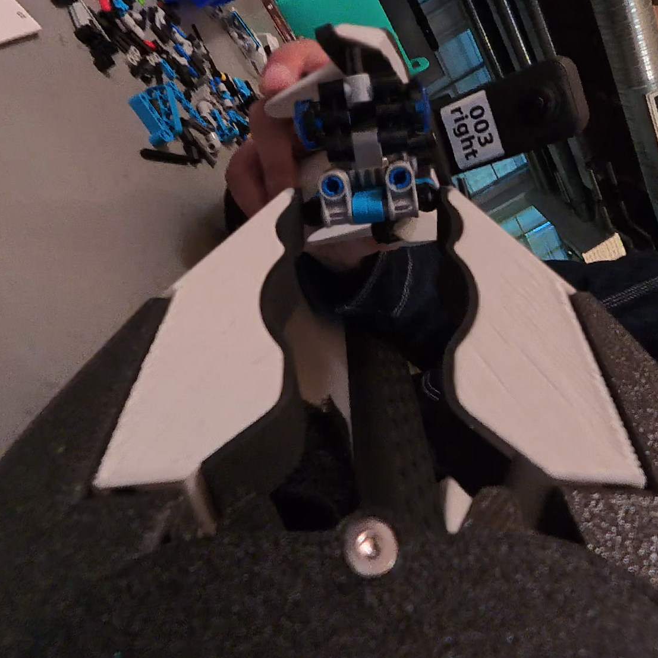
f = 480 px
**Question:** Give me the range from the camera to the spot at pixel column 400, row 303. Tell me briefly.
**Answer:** Looks like 17.5 inches.

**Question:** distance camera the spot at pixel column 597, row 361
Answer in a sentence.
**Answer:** Its depth is about 3.0 inches.

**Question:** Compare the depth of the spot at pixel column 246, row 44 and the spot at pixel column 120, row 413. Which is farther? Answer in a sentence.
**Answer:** It would be the spot at pixel column 246, row 44.

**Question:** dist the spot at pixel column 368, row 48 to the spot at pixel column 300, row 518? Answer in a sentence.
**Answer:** That's roughly 7.8 inches.

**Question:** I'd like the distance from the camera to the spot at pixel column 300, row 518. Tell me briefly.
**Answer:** 9.4 inches from the camera.

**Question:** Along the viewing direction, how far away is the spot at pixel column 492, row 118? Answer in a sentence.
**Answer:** It's roughly 9.8 inches from the lens.

